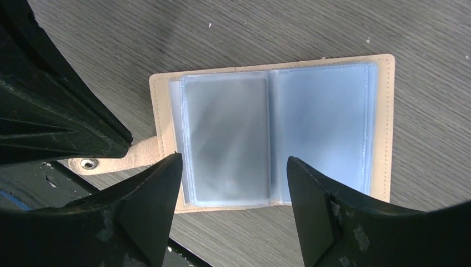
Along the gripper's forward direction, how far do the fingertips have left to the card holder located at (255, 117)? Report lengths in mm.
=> 30
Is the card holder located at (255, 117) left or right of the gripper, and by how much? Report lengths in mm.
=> right: 16
